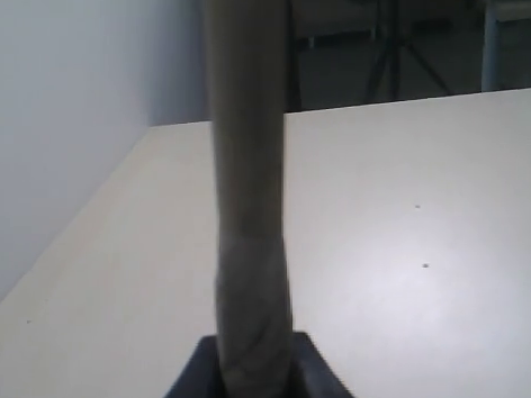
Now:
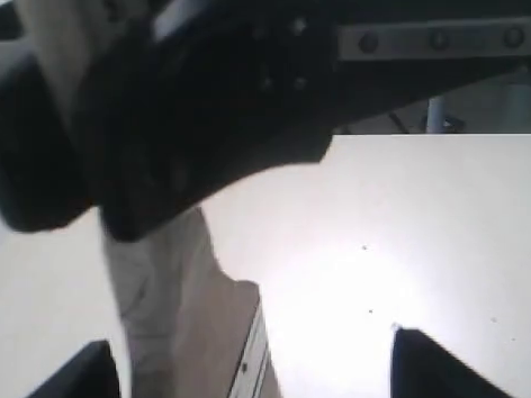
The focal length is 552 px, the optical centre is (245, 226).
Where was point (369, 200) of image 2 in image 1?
[418, 162]
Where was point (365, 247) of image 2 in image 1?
[416, 207]
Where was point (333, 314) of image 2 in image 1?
[388, 271]
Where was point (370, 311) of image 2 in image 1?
[426, 266]
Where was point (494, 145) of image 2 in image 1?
out of view
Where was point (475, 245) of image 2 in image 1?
out of view
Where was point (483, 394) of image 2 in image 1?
on the gripper
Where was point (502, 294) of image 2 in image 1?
out of view
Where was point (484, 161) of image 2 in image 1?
out of view
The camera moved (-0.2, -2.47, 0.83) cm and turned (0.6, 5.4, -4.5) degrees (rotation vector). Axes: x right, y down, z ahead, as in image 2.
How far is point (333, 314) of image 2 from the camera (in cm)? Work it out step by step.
Match in image 1: (388, 271)
Lens distortion: small
Without the rotation = (388, 271) rotated by (-0.6, -5.4, 4.5) degrees = (330, 285)
Shift in y = 285 - 314 = -29 px
Pixels from centre = 285 - 226 = 59 px
Depth = (focal length · move down - pixels from centre · move ahead) / shift = (552 · (-2.47) - 59 · 0.83) / (-29) = (-1363.44 - 48.97) / (-29) = -1412.41 / (-29) = 48.7 cm
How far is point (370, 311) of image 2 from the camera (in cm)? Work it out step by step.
Match in image 1: (426, 266)
Lens distortion: small
Without the rotation = (426, 266) rotated by (-0.6, -5.4, 4.5) degrees = (366, 282)
Shift in y = 282 - 311 = -29 px
Pixels from centre = 282 - 226 = 56 px
Depth = (focal length · move down - pixels from centre · move ahead) / shift = (552 · (-2.47) - 56 · 0.83) / (-29) = (-1363.44 - 46.48) / (-29) = -1409.92 / (-29) = 48.6 cm
